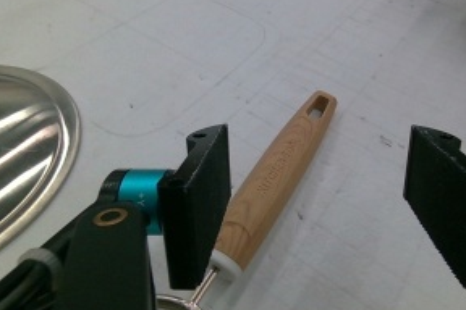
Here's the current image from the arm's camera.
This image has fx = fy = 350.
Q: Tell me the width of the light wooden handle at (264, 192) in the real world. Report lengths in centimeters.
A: 2.3 centimeters
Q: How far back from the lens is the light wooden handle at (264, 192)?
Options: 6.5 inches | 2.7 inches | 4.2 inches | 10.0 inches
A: 6.5 inches
